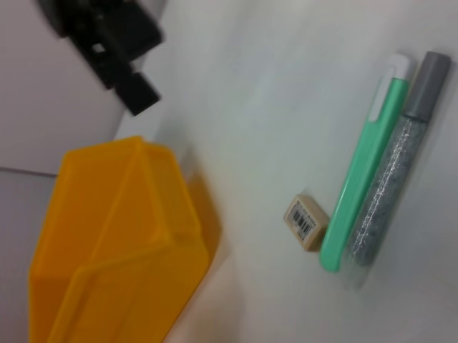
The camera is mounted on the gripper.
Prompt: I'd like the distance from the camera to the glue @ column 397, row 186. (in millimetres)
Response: Roughly 224 millimeters

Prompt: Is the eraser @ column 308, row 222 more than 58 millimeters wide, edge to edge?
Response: No

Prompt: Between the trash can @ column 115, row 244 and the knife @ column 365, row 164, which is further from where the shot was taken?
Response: The trash can

